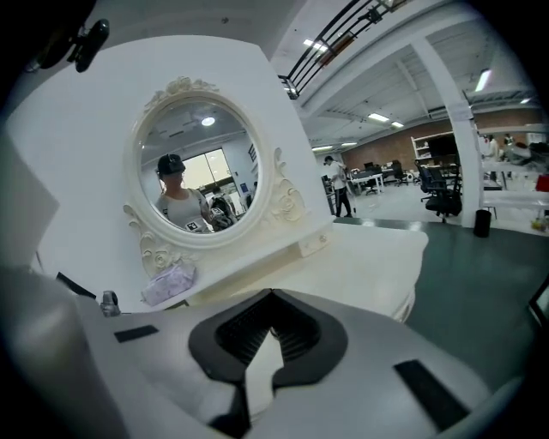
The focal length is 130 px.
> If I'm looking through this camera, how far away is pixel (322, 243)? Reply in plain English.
0.44 meters from the camera.
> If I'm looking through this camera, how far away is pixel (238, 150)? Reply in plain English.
4.76 meters from the camera.
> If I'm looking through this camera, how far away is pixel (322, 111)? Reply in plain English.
2.34 meters from the camera.
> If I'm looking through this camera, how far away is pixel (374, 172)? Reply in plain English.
3.95 meters from the camera.
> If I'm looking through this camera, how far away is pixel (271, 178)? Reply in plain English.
0.47 meters from the camera.
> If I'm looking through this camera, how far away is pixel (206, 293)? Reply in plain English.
0.40 meters from the camera.
